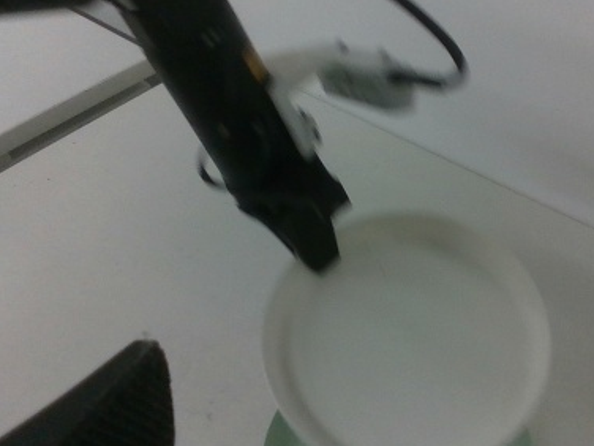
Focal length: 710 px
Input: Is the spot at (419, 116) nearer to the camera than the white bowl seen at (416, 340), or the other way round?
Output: white bowl seen at (416, 340)
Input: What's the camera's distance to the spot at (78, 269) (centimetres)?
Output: 64.7
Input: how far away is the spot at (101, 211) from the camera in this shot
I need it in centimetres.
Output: 69.7
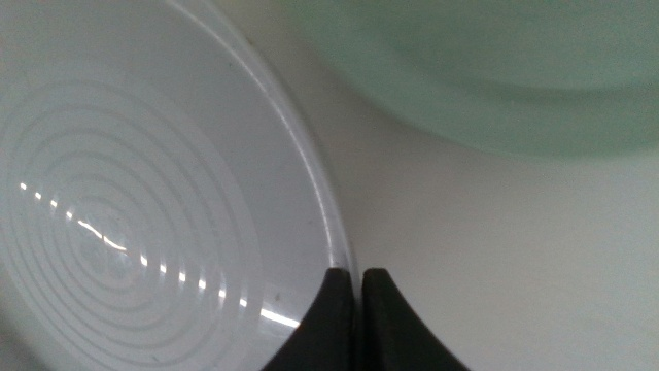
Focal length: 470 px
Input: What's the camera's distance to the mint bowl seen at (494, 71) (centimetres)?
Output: 15.6
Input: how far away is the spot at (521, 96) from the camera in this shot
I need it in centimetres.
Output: 15.8
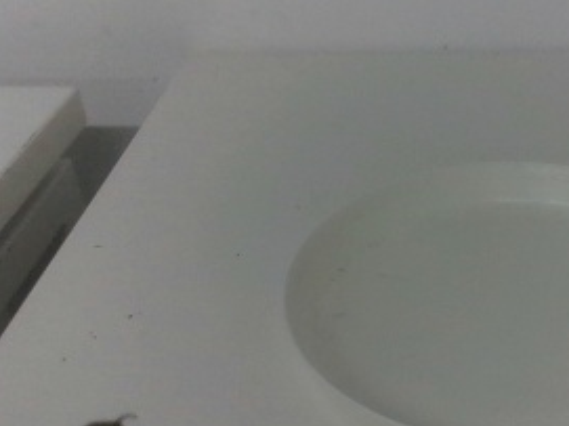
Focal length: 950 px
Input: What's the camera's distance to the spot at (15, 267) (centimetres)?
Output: 50.7
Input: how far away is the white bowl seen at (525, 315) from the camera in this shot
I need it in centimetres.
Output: 37.3
